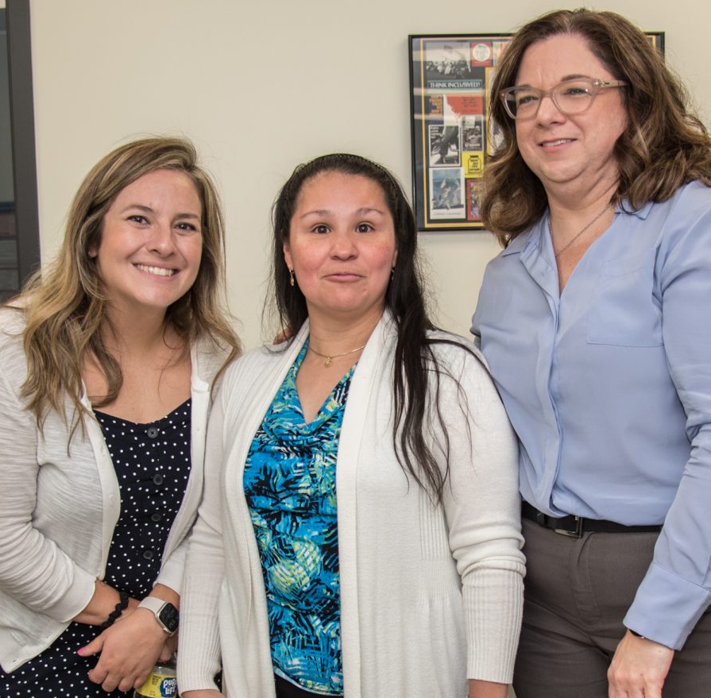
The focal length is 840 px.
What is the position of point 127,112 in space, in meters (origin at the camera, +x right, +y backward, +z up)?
(-0.74, -2.73, 0.76)

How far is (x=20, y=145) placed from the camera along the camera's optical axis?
2.71m

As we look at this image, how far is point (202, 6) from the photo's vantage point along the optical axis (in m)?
2.70

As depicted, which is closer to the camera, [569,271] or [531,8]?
[569,271]

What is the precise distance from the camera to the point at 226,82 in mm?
2725

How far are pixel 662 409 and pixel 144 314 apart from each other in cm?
106

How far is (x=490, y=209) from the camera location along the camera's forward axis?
178 cm

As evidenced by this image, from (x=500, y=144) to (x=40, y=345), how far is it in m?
1.04

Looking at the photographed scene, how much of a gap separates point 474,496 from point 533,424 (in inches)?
6.7

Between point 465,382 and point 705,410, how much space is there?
430mm

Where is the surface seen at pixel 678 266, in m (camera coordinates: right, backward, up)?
(0.52, -1.33, 0.13)

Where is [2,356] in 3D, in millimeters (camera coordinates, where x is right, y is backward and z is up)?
(-680, -1630, -16)

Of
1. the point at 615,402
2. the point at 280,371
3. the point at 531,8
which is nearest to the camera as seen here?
the point at 615,402

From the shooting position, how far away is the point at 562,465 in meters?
1.46

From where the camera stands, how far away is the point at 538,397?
148 cm

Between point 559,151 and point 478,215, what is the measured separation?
123cm

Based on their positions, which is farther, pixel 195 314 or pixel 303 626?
pixel 195 314

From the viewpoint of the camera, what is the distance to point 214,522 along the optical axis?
1.72 meters

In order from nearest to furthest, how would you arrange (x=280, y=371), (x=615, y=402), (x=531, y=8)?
(x=615, y=402) < (x=280, y=371) < (x=531, y=8)

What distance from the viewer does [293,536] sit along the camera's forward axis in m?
1.51

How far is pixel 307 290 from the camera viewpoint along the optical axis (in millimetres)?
1641

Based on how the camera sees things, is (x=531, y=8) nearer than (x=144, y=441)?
No

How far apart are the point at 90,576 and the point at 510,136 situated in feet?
4.01
